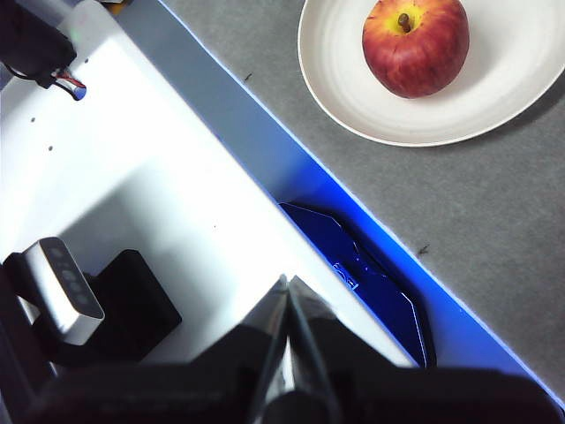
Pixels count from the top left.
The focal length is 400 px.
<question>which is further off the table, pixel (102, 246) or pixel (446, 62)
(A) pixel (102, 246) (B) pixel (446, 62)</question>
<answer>(B) pixel (446, 62)</answer>
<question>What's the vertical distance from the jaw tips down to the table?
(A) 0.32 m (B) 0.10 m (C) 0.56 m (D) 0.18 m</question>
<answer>(D) 0.18 m</answer>
